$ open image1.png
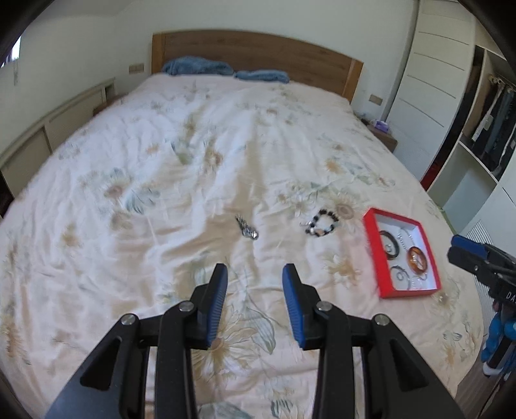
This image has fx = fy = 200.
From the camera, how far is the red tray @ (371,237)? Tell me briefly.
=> Maybe 0.378m.
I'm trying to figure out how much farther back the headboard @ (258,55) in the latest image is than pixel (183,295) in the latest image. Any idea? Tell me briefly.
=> Estimated 0.975m.
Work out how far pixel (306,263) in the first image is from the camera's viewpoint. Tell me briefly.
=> That's 0.338m.
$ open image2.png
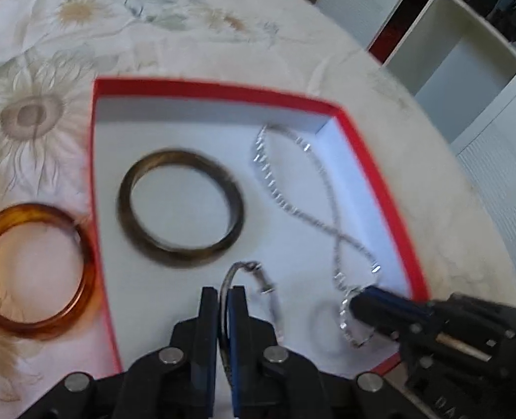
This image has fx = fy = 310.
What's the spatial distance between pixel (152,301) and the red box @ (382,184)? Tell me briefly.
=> 0.187m or so.
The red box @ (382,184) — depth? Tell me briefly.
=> Depth: 0.229m.
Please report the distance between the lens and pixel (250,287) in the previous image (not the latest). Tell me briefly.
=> The depth is 0.290m.
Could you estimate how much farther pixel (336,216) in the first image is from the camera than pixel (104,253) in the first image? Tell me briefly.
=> by 0.155m
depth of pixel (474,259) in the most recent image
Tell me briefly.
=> Somewhere near 0.286m.
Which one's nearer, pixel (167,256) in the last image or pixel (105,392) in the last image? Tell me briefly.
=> Going with pixel (105,392) in the last image.
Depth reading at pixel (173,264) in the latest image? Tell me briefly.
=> Maybe 0.161m.
